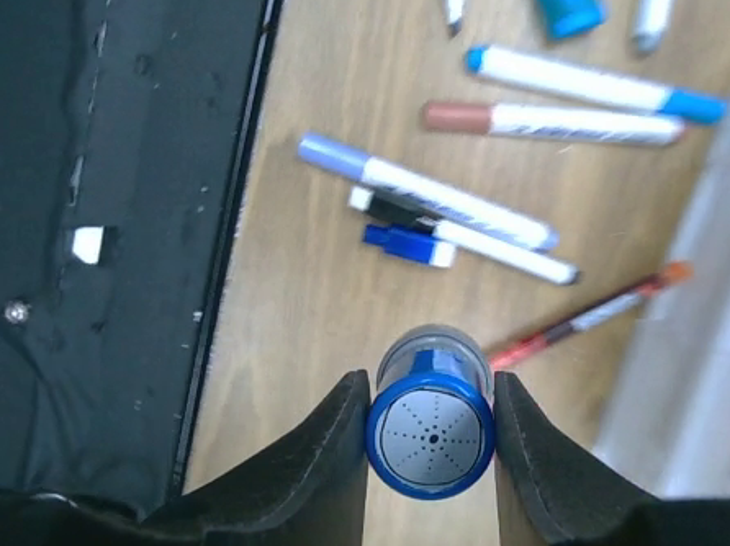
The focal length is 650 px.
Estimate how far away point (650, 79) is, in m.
0.304
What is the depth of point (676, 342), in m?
0.283
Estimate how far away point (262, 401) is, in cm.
30.2
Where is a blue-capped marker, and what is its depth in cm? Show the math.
Position in the image: (496, 62)
Opposite edges: (466, 56), (722, 115)
Size in pixels = sqrt((722 - 466)^2 + (115 - 56)^2) = 263 px
Real size: about 12.4 cm
Distance = focal length * real size / size in pixels = 650 * 12.4 / 263 = 30.6 cm
